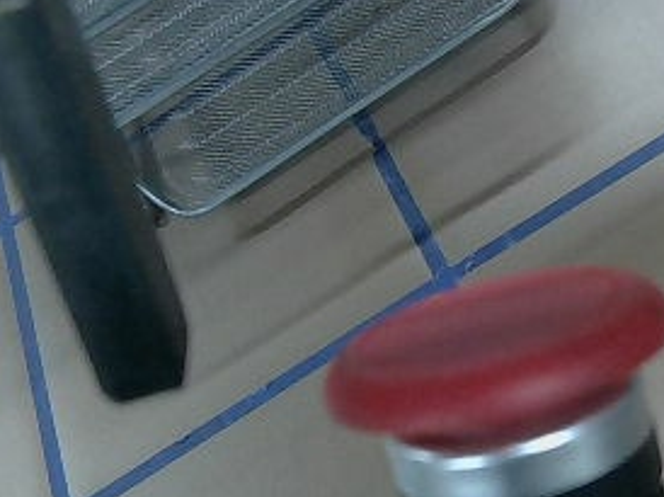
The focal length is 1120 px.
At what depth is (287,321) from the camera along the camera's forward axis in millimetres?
615

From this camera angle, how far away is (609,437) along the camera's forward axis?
11.0 centimetres

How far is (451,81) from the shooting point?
2.131 ft

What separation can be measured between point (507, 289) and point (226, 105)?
603 mm

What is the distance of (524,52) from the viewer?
63.4 centimetres

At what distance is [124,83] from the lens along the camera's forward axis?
705 mm

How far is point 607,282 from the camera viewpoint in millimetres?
119

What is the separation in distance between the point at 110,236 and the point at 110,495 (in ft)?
1.742

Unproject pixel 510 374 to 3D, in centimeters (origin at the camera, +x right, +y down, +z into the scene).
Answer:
(1.7, 1.2, 10.7)

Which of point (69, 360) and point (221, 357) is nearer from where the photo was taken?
point (221, 357)

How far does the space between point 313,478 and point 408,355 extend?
1.468 feet

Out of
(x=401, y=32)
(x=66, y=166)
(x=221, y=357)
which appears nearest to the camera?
(x=66, y=166)

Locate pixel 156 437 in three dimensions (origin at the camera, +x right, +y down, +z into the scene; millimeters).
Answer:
(-93, 102, 617)

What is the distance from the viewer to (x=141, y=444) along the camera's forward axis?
24.34 inches

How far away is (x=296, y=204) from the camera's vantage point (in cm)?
65.7

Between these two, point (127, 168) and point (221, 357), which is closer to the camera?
point (127, 168)

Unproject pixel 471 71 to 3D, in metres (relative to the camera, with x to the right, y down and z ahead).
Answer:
(0.079, -0.100, 0.646)

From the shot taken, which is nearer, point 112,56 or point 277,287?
point 277,287

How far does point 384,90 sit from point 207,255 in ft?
0.458

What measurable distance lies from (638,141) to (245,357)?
0.776 ft

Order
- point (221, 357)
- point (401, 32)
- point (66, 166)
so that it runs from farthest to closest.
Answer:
point (401, 32), point (221, 357), point (66, 166)

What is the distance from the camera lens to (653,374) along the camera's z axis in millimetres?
490

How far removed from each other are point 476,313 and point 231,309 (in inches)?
20.59
